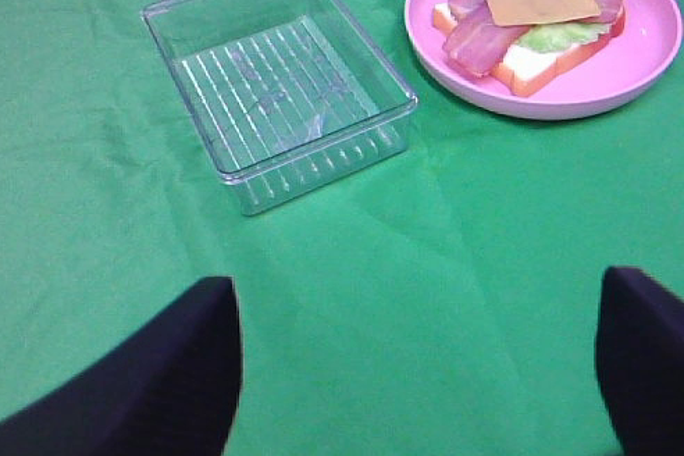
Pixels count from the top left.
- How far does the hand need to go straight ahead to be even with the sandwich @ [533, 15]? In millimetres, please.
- 417 mm
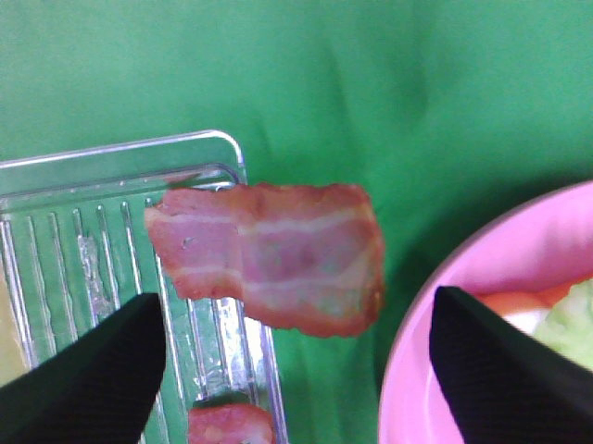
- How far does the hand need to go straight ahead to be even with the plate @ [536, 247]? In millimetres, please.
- 72 mm
